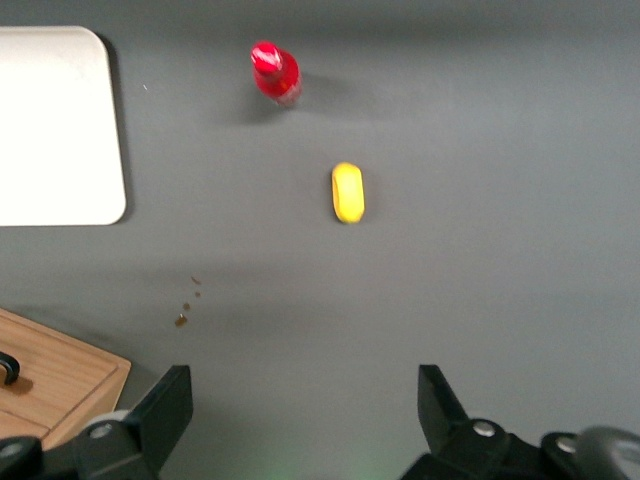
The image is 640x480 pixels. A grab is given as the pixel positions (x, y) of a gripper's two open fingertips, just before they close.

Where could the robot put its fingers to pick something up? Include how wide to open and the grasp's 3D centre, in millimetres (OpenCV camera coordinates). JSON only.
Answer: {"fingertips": [[325, 194], [368, 189]], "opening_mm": 61, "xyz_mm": [32, -69, 551]}

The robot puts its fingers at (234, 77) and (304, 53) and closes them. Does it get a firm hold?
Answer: Yes

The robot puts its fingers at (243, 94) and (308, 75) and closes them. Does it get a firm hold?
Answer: No

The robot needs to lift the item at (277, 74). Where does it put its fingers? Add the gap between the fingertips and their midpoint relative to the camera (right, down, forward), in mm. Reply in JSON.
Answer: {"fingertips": [[239, 81], [303, 58]], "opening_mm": 70, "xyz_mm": [-55, -174, 393]}

